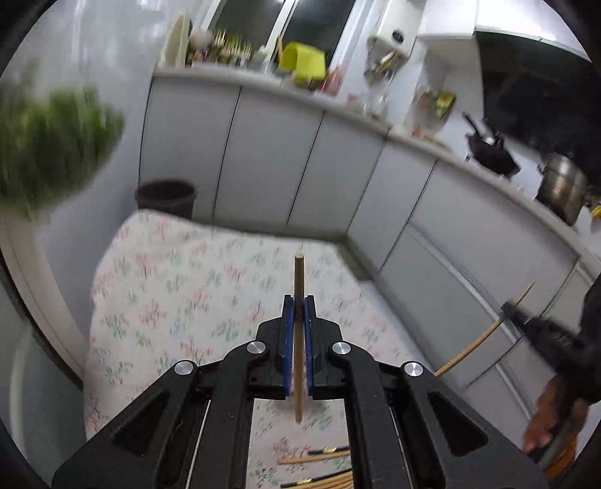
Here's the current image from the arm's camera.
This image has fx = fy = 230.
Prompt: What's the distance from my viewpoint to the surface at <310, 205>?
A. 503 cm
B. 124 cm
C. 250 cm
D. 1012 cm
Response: B.

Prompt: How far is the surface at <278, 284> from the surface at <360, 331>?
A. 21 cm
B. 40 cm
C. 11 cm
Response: A.

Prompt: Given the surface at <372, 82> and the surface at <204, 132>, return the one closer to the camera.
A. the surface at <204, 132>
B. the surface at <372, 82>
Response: A.

